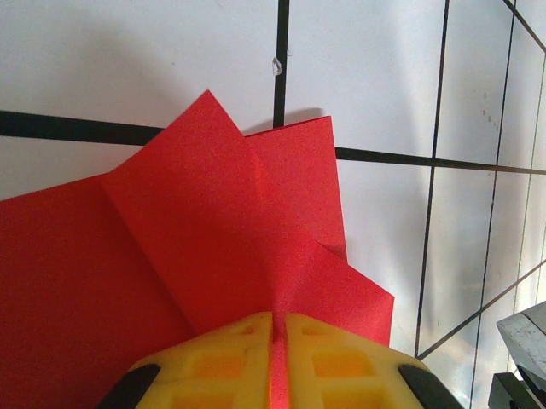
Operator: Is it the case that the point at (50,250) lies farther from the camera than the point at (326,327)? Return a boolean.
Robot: False
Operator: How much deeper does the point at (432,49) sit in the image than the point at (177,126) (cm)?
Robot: Around 7.4 centimeters
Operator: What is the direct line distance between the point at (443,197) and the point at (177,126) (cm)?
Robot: Around 14.6 centimeters
